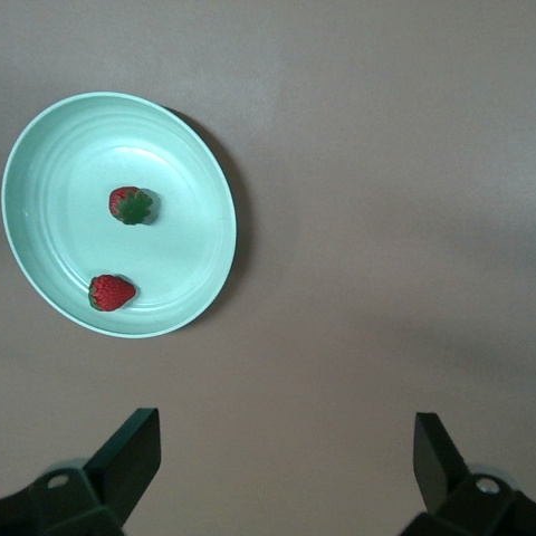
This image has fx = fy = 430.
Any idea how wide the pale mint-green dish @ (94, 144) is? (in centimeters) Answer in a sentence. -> Width-wise, the pale mint-green dish @ (94, 144) comes in at 19.6 cm.
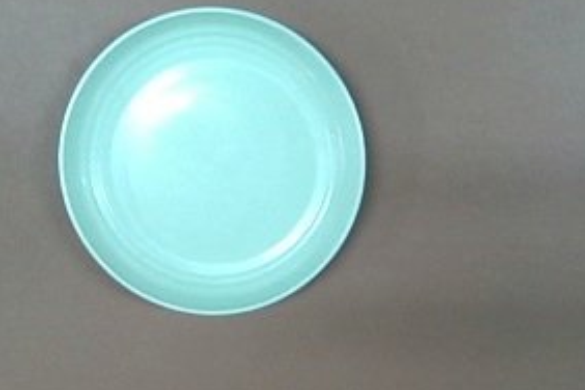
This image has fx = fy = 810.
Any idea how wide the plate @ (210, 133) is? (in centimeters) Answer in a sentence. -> Width-wise, the plate @ (210, 133) comes in at 19.8 cm.
